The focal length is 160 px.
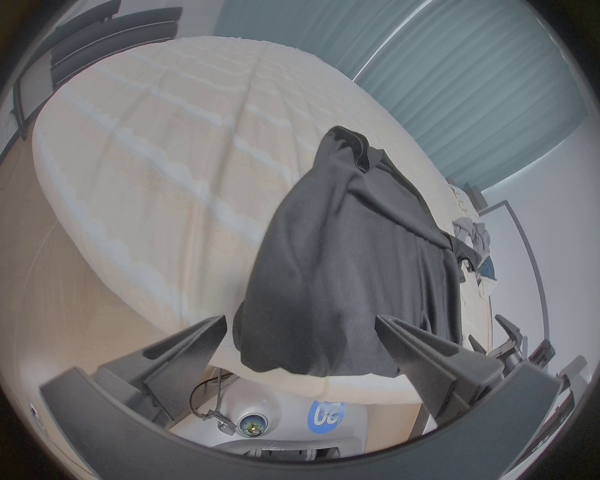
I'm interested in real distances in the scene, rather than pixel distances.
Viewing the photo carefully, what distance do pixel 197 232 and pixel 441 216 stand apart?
24.43 inches

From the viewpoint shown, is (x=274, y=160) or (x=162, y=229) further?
(x=274, y=160)

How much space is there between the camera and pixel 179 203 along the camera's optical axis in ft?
0.326

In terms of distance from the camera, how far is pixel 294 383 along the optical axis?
0.105 metres

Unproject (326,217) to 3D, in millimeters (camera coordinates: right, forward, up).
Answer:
(25, 147, 20)

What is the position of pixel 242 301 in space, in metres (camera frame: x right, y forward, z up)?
(-0.038, 0.101, -0.041)

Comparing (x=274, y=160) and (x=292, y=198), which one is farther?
(x=274, y=160)

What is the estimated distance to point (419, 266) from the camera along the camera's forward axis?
8.46 inches

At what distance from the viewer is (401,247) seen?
202 mm

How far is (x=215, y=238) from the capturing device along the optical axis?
10.6cm

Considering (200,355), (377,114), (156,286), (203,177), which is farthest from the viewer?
(377,114)

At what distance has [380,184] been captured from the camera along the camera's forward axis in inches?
9.47

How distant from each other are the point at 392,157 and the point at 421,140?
135.7 centimetres

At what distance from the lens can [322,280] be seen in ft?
0.403

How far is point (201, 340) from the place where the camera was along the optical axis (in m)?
0.063

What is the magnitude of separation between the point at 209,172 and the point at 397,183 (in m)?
0.327

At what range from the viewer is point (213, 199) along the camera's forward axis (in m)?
0.113

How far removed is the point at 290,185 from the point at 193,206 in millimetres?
89

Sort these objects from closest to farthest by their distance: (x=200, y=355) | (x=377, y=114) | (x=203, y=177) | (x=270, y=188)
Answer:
(x=200, y=355)
(x=203, y=177)
(x=270, y=188)
(x=377, y=114)

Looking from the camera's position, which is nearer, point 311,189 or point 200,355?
point 200,355

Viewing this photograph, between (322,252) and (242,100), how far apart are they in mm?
220

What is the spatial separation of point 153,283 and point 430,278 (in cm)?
34.7

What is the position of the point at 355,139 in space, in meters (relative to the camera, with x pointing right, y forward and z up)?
(0.085, 0.213, 0.151)
